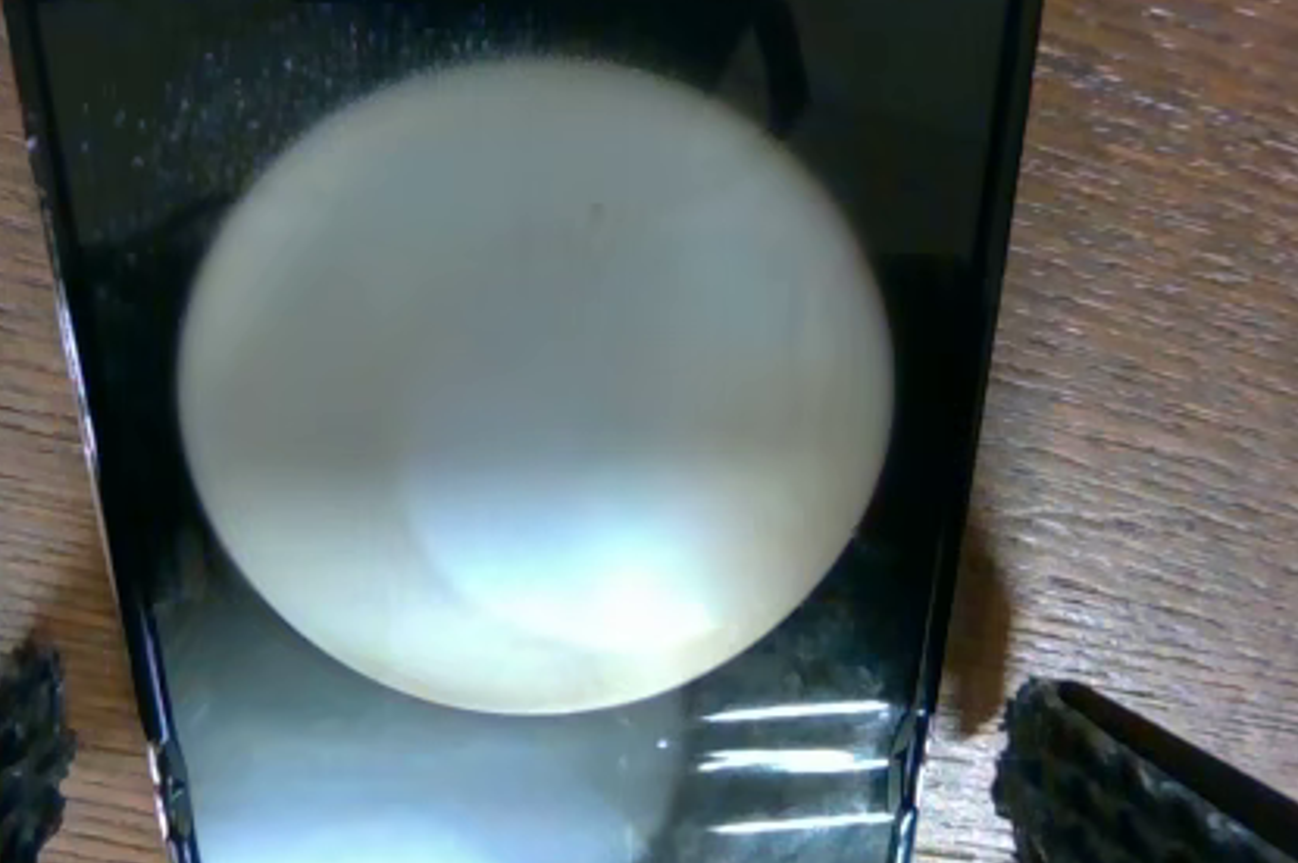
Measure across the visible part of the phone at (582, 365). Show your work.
Real span ≈ 7.9 cm
Endpoints: (70, 365), (986, 365)
Span in pixels = 986 - 70 = 916 px
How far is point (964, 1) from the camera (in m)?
0.077
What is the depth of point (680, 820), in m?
0.103
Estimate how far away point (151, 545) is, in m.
0.091
